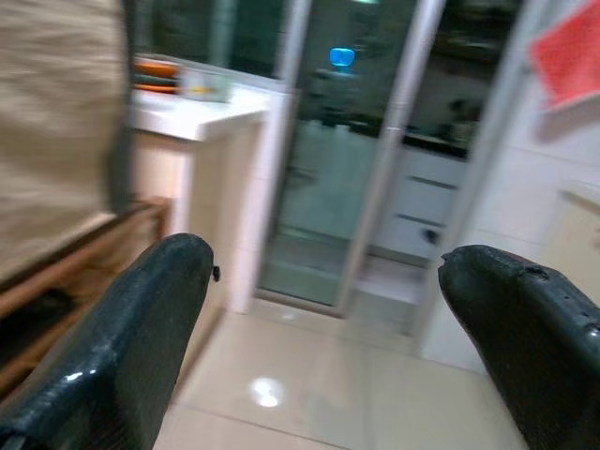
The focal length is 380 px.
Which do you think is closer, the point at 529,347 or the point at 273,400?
the point at 529,347

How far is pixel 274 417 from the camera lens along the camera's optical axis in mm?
1021

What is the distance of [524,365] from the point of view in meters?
0.07

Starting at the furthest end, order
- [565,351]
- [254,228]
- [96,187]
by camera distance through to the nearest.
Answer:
[254,228], [96,187], [565,351]

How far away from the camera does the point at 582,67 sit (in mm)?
973

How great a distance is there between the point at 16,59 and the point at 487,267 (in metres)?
0.46

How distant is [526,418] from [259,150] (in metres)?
1.16

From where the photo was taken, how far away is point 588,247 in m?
1.00

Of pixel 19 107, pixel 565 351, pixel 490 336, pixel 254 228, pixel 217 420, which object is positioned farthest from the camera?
pixel 254 228

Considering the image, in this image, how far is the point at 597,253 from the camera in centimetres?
96.3

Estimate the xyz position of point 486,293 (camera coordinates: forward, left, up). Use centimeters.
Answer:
(8.4, -4.2, -1.6)

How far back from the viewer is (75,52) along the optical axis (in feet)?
1.42

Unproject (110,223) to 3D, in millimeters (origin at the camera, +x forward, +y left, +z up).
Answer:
(615, 304, -5)

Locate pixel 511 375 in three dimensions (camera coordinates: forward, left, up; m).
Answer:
(0.078, -0.044, -0.032)

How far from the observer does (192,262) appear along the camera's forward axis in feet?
0.30

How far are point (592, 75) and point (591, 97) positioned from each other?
9.8 cm

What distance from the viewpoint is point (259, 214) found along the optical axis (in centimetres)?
126.9

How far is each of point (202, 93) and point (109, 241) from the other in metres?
0.59

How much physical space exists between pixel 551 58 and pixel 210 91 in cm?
92.0

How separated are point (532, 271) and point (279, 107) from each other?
3.733ft

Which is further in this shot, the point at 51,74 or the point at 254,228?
the point at 254,228

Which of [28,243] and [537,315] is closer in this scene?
[537,315]

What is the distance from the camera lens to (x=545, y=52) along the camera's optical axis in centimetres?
100.4
